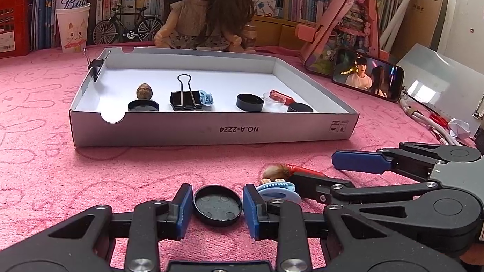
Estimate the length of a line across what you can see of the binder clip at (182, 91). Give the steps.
Real size ≈ 3.2 cm
Edges: (171, 92), (199, 91)
Size in the image = √((199 - 171)² + (92 - 91)²) = 28 px
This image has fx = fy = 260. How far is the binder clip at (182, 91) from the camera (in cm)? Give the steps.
Depth = focal length × real size / size in the image = 260 × 3.2 / 28 = 29.7 cm
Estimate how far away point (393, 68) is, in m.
0.46
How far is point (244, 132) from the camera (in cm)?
23.8
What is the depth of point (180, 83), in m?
0.36
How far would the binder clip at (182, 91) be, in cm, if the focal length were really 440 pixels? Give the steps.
Depth = focal length × real size / size in the image = 440 × 3.2 / 28 = 50.3 cm
